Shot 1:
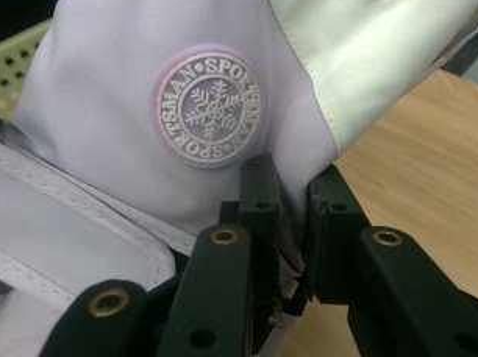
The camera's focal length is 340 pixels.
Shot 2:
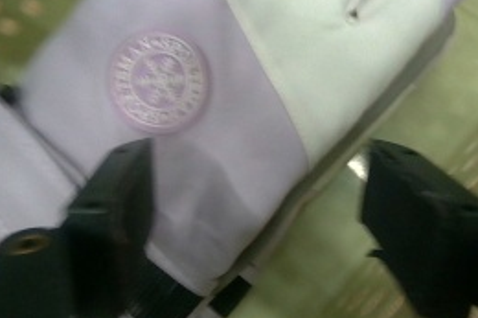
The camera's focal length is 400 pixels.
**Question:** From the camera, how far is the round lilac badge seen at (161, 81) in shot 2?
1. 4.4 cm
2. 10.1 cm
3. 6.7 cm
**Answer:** 2

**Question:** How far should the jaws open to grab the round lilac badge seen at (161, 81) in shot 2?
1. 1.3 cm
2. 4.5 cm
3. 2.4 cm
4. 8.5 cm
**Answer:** 3

